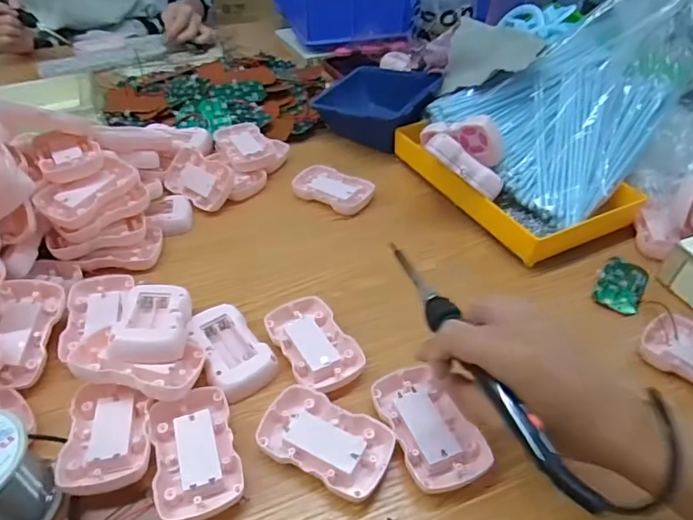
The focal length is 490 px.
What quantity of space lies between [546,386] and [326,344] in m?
0.174

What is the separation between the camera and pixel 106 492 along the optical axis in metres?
0.298

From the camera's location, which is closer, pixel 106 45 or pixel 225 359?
pixel 225 359

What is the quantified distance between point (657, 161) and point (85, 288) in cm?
57.6

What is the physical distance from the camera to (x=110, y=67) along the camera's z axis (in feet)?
2.720

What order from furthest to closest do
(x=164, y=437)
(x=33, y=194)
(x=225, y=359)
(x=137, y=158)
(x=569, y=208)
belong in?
(x=137, y=158)
(x=569, y=208)
(x=33, y=194)
(x=225, y=359)
(x=164, y=437)

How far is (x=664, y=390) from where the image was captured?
1.245 ft

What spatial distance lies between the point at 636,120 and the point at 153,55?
2.497ft

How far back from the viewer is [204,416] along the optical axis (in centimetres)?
33.4

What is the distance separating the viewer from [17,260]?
420 mm

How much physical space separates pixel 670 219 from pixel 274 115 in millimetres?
480

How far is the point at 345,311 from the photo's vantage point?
439 mm

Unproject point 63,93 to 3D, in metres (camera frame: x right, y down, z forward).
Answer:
(-0.411, -0.242, 0.697)

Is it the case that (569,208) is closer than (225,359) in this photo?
No

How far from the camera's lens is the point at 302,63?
83.2 centimetres

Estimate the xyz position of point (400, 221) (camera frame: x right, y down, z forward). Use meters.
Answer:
(0.057, -0.041, 0.522)

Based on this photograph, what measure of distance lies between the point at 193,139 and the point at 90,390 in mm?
351

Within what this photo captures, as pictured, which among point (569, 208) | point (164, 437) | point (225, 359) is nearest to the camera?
point (164, 437)

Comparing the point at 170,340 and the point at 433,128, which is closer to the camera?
the point at 170,340

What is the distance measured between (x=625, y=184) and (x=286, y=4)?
0.663 meters

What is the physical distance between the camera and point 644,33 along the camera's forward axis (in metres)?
0.537

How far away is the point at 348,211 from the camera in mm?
532

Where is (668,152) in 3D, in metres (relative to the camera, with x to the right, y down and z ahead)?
(0.338, -0.112, 0.525)
